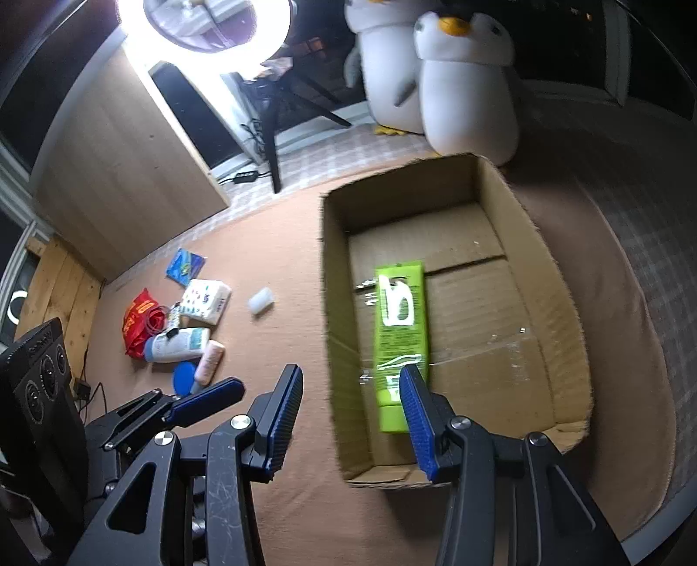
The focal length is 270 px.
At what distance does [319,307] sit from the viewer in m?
0.28

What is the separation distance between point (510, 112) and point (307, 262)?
0.29m

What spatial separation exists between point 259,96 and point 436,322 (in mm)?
403

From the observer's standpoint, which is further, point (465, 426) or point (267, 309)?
point (267, 309)

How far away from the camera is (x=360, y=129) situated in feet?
1.34

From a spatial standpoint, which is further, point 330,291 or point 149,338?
point 149,338

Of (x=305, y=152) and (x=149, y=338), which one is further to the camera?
(x=305, y=152)

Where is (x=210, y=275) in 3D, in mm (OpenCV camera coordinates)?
(-214, -41, 370)

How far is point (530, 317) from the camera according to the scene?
0.19 metres

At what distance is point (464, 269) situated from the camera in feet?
0.77

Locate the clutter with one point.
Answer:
[183, 327]

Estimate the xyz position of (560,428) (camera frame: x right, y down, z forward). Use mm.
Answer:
(155, 93, 136)

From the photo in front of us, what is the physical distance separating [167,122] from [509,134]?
49.2 cm

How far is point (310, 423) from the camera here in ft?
0.75

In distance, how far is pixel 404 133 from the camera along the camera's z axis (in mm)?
360

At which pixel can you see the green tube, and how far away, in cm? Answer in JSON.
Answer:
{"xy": [401, 331], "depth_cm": 21.5}

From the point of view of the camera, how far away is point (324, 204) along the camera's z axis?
0.810 feet

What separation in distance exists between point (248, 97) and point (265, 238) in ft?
0.99

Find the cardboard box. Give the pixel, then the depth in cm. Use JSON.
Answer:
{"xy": [562, 305], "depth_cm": 14.6}

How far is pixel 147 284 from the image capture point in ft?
1.49
